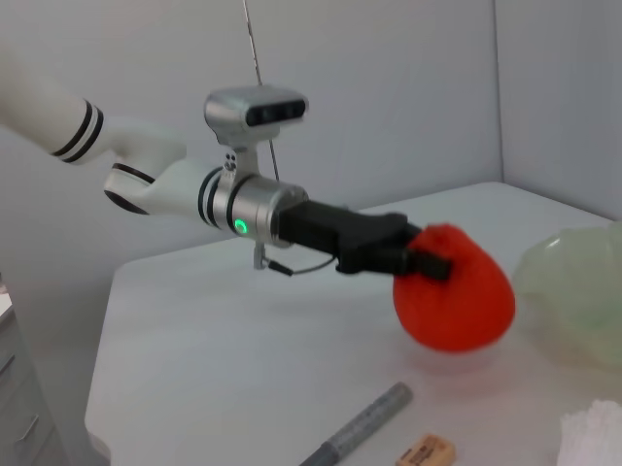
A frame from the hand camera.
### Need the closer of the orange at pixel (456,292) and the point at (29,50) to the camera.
That's the orange at pixel (456,292).

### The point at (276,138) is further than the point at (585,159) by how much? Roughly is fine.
Looks like 12 centimeters.

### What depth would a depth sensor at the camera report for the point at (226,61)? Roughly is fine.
The depth is 81 centimeters.

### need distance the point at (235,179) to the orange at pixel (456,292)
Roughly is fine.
Approximately 19 centimeters.

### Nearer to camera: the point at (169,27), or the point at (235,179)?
The point at (235,179) is closer.

